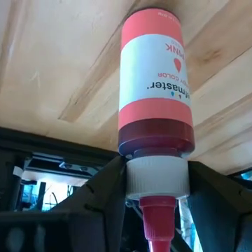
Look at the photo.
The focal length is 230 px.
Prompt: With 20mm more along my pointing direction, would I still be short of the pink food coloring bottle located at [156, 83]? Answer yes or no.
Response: No

